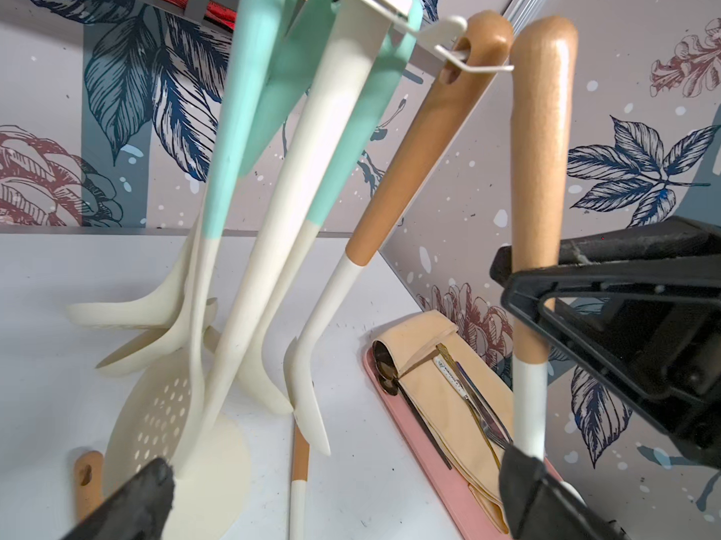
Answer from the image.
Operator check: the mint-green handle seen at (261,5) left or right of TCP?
Left, I think.

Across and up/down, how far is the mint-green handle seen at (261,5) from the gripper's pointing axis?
The gripper should go 1.1 inches to the left and 4.5 inches up.

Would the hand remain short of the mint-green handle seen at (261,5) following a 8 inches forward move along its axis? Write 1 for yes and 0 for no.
0

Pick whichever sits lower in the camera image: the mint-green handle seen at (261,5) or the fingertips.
The fingertips are lower in the camera image.

